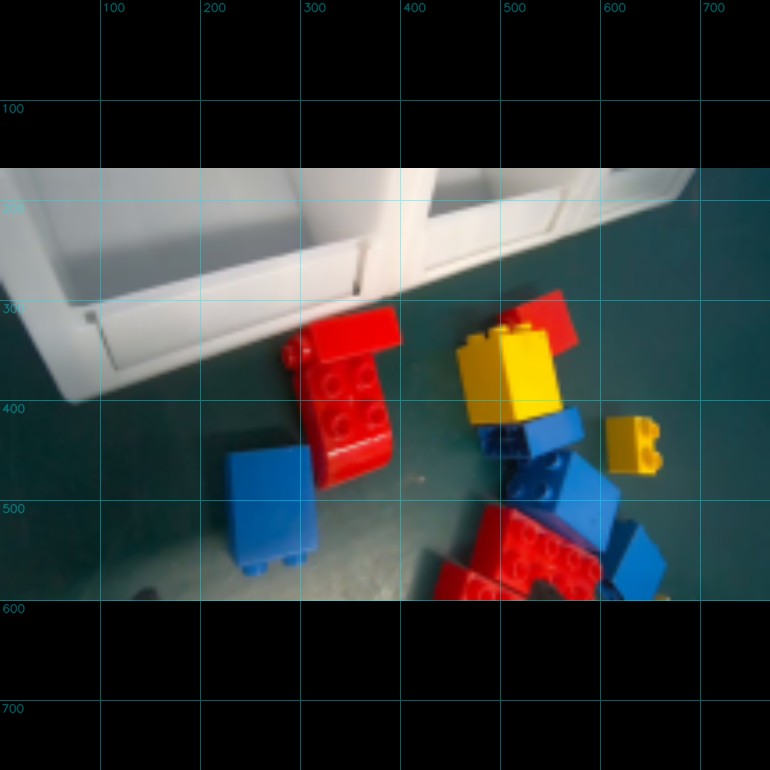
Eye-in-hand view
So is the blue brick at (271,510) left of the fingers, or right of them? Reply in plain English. Horizontally, the blue brick at (271,510) is offset from the gripper to the left.
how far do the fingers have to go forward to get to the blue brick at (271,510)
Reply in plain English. Depth-wise, along the approach, the blue brick at (271,510) lies in front of the fingers by 0.054 m.
